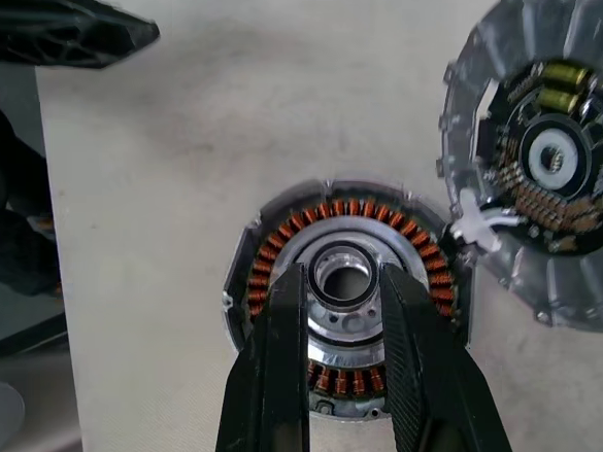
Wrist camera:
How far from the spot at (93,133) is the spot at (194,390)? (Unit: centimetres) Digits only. 16.3
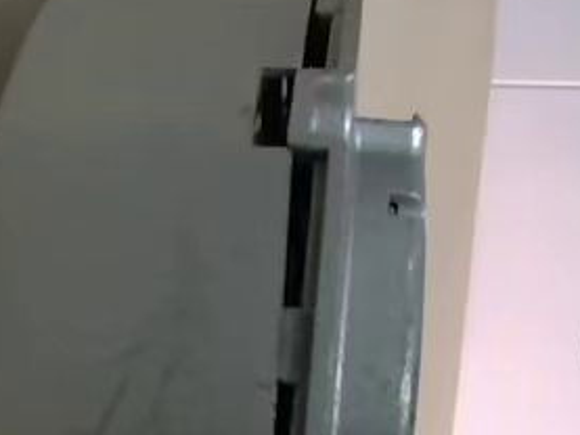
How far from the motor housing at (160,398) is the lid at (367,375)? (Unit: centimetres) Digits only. 1.9
